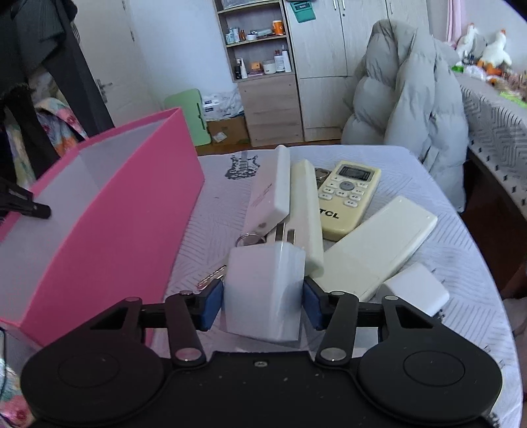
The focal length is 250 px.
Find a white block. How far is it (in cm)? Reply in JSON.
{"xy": [263, 293], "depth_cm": 11.8}
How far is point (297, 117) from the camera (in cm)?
177.6
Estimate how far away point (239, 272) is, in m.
0.131
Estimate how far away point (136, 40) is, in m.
1.493
